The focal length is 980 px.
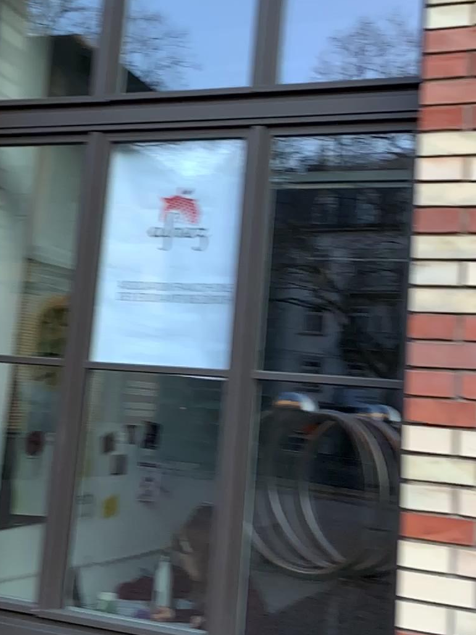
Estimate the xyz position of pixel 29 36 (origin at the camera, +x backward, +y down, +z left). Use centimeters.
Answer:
(-450, -132, 98)

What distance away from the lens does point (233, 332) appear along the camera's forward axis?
9.83 ft

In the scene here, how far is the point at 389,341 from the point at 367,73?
2.19 meters

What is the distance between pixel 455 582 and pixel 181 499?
2.09 meters

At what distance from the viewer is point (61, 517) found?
3111 millimetres

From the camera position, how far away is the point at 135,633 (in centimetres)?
296

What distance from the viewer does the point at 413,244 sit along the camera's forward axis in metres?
2.59

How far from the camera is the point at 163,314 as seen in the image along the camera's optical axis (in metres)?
3.19

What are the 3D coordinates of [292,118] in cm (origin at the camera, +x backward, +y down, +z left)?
(-300, -61, -17)

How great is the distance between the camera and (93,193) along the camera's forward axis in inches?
129

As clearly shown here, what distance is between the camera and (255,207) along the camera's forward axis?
9.85 feet

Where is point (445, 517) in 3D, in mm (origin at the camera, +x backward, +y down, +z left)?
(-2483, 490, -511)

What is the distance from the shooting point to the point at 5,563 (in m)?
4.08

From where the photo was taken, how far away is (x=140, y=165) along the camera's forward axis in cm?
326

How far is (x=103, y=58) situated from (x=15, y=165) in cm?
64
